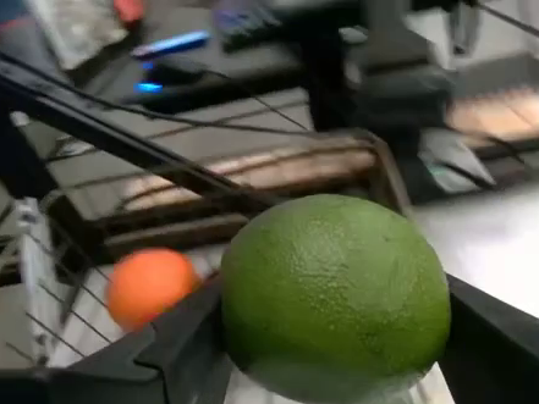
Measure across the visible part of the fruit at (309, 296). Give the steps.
Real size ≈ 5.2 cm
Endpoints: (224, 256), (439, 358)
Size in the image = √((439 − 224)² + (358 − 256)²) = 238 px
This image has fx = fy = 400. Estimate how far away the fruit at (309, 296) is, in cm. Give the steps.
Distance from the camera = focal length × real size / size in the image = 400 × 5.2 / 238 = 8.7 cm
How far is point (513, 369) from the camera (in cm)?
6.8
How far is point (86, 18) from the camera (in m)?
3.15
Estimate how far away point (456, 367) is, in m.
0.09
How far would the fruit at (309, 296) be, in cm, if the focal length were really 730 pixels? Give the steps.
Distance from the camera = focal length × real size / size in the image = 730 × 5.2 / 238 = 15.9 cm
